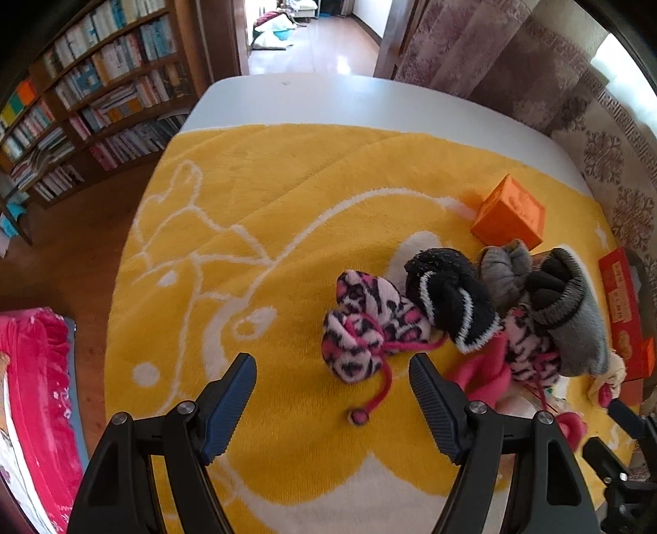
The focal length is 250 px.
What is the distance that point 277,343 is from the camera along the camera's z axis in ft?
0.53

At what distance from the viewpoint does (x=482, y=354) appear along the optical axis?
0.16m

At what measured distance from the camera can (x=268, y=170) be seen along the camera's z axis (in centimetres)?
20.6

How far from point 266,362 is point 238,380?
0.202 feet

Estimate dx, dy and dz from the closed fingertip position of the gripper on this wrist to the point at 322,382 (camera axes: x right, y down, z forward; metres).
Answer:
(-0.006, 0.025, 0.023)

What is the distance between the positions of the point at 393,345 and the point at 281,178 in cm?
16.6

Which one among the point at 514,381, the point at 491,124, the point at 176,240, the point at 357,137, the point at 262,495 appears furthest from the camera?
the point at 491,124

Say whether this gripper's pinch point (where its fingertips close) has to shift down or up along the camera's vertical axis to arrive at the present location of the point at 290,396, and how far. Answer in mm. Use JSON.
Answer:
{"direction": "down", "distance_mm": 34}

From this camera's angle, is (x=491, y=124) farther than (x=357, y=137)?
Yes

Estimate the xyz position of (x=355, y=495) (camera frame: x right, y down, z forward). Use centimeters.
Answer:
(1.6, 14.1, 12.9)

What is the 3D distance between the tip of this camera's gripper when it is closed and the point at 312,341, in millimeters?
35

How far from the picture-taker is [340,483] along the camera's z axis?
0.433ft

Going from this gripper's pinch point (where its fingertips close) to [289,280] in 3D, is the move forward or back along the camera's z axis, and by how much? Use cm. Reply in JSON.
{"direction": "forward", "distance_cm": 4.4}

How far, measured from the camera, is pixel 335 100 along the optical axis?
0.867 ft

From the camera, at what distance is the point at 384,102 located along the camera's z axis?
0.901ft

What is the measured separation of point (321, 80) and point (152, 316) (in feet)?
1.25

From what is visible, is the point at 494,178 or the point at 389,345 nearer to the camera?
the point at 389,345

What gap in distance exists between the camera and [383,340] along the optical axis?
0.13 metres

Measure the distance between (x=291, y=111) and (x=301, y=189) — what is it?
0.14m

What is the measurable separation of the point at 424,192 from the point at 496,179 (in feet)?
0.41

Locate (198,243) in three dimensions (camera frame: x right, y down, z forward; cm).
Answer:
(-10.5, -3.6, 17.6)

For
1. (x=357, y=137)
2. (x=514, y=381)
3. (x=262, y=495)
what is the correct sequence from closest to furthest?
(x=262, y=495) < (x=514, y=381) < (x=357, y=137)

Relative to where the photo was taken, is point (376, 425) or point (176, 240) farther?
point (176, 240)

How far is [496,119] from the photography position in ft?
1.04

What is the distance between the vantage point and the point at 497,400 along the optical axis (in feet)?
0.48

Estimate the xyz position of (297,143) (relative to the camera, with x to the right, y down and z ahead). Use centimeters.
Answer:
(-3.5, -14.6, 22.2)

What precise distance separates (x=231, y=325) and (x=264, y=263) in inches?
1.97
